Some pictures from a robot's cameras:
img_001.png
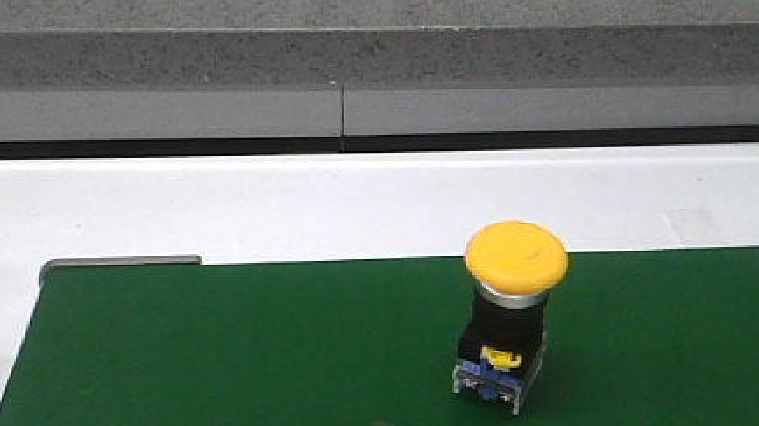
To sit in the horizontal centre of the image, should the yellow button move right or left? left
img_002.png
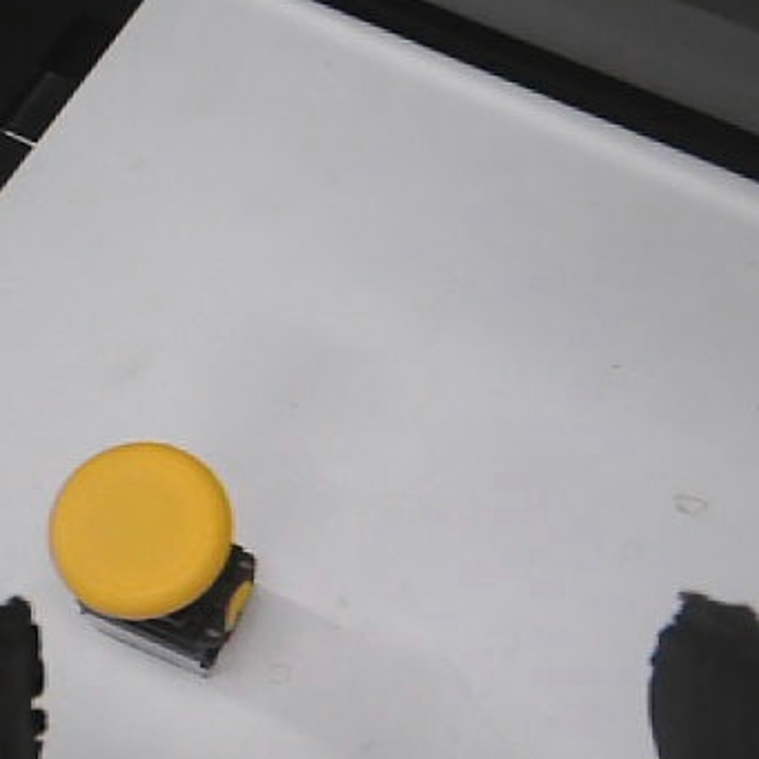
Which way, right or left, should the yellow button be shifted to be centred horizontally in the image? right
